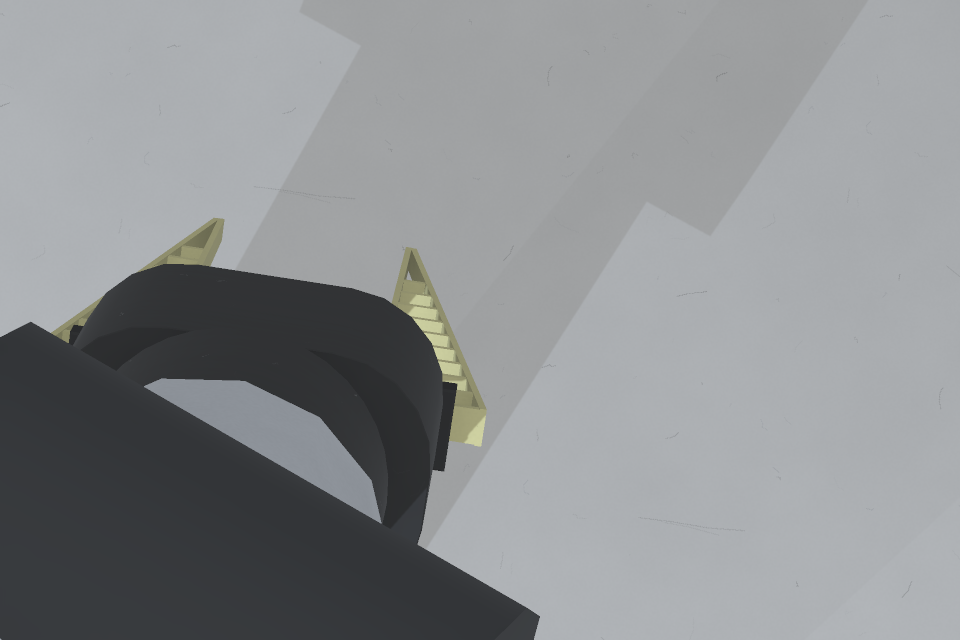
Q1. Is it the point at <725, 103> or the point at <319, 341> that's farther from the camera?
A1. point at <725, 103>

Q2. How far does the camera sit from the point at <396, 362> in m? Just the number.
A2. 0.674

Q3. Is the point at <111, 371> nearer the camera than the point at <390, 279>, or is it the reverse?
A3. point at <111, 371>

Q4. Looking at this photo, would you say the point at <317, 538> is nearer to the camera than the point at <200, 258>?
A4. yes

Q5. Based on this photo, what's the distance between the point at <111, 371> and the point at <319, 341> in m? Just the number.
A5. 0.113

Q6. How far is the point at <390, 279> located from the point at <396, 362> in m? Just the number.
A6. 0.358

